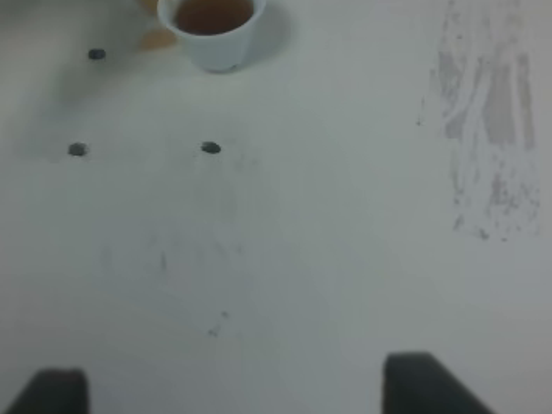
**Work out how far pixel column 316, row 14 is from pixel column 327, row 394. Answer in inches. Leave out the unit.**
9.5

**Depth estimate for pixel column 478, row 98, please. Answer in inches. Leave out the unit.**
19.7

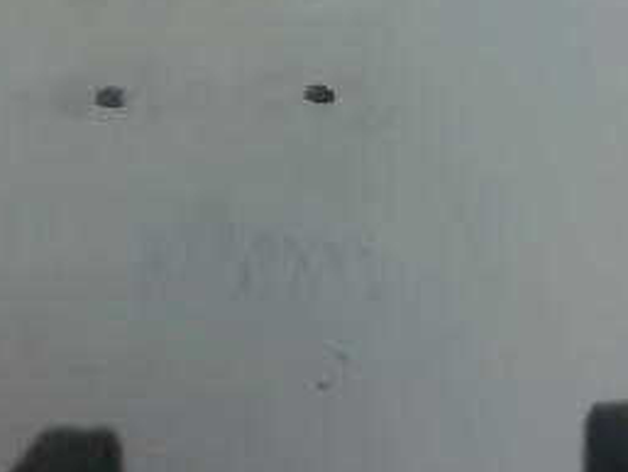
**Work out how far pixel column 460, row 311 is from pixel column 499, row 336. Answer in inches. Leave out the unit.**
0.5

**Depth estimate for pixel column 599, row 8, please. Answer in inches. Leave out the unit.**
19.7

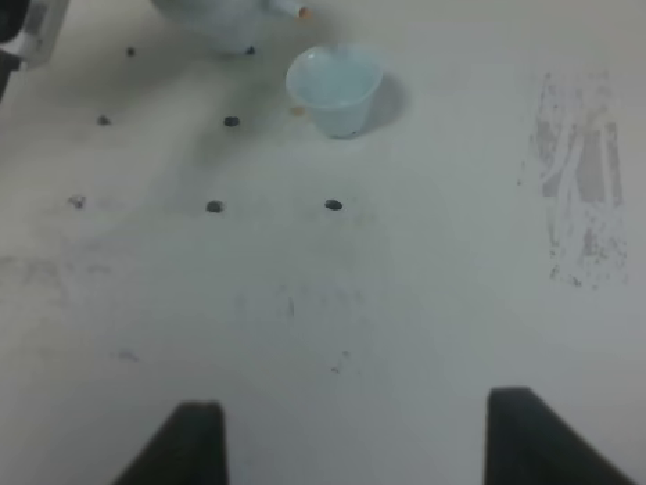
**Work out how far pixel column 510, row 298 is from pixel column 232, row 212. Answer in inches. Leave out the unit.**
6.7

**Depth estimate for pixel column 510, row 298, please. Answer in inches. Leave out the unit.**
17.2

